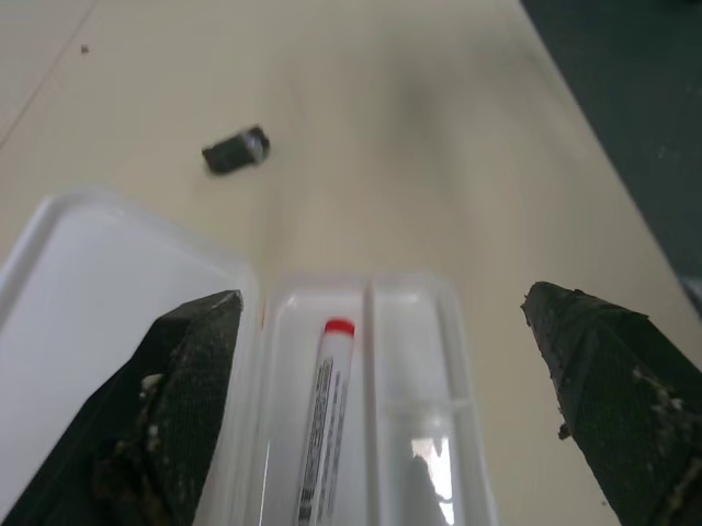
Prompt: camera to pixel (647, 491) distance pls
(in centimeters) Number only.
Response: 6.4

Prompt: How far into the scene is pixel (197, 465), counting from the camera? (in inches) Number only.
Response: 2.9

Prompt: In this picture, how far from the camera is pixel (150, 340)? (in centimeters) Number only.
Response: 7.2

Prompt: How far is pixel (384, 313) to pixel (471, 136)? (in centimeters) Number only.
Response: 14.8

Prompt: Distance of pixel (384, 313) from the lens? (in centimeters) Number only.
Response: 19.8

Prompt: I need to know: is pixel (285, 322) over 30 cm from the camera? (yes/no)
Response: no

